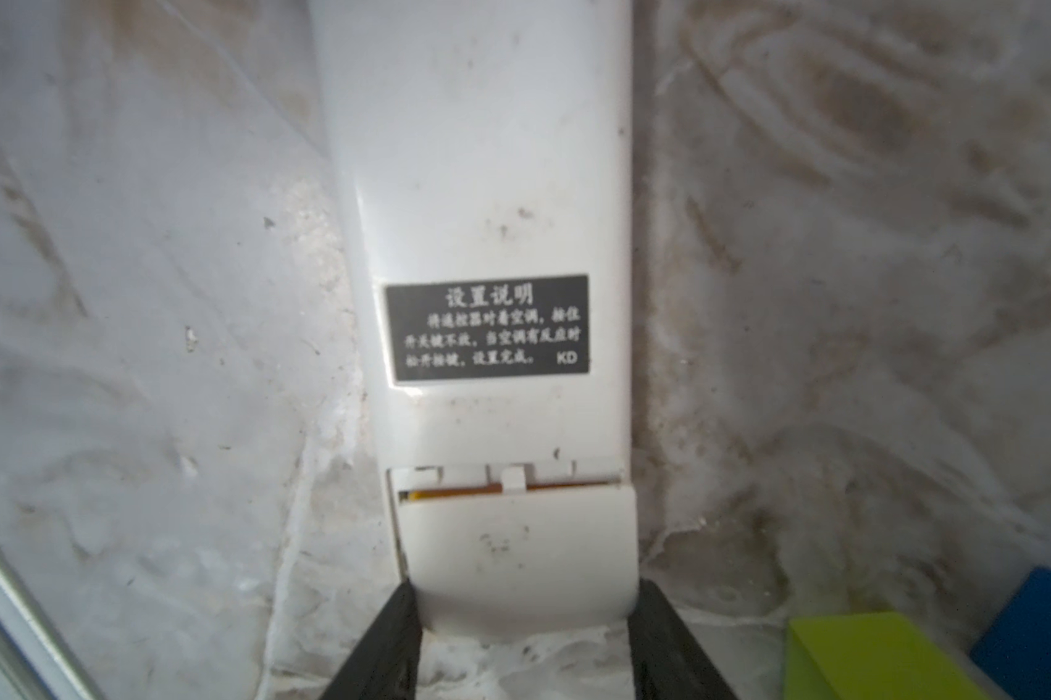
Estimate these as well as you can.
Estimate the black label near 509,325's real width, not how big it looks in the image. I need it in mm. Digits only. 16
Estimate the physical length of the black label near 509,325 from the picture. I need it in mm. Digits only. 36
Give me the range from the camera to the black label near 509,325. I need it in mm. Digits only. 76
